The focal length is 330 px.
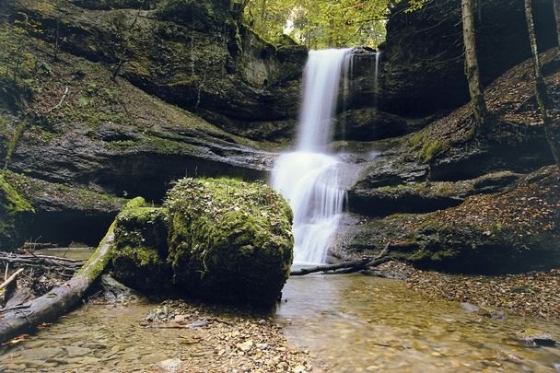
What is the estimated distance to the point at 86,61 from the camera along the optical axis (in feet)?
46.2

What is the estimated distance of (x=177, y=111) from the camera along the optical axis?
1538 cm

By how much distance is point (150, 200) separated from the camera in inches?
509

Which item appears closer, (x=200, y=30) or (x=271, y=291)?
(x=271, y=291)

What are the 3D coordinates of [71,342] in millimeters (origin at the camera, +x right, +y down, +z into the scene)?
(-2545, 1899, 4070)

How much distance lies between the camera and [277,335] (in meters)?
4.55

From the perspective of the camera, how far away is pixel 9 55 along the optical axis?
11219 mm

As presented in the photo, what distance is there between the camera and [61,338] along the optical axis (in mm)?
4156

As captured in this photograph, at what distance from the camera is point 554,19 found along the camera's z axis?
1268 centimetres

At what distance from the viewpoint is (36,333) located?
4.24 meters

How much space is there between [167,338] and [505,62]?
16.3 m

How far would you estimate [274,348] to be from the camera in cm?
410

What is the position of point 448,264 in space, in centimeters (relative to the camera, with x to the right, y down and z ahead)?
(433, 201, 859)

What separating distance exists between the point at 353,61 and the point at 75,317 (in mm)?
17526

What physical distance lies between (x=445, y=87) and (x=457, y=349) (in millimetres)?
14252

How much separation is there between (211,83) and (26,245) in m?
10.9

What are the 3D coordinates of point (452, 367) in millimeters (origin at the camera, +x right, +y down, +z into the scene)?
(1995, 2096, 3854)

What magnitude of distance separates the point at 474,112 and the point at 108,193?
1257cm

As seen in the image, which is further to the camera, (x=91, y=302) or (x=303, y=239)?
(x=303, y=239)

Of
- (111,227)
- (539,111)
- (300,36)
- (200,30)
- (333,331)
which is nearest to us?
(333,331)

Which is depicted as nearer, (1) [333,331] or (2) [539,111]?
(1) [333,331]

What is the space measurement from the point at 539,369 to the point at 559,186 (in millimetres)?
6105

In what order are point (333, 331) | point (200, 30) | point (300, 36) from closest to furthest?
1. point (333, 331)
2. point (200, 30)
3. point (300, 36)
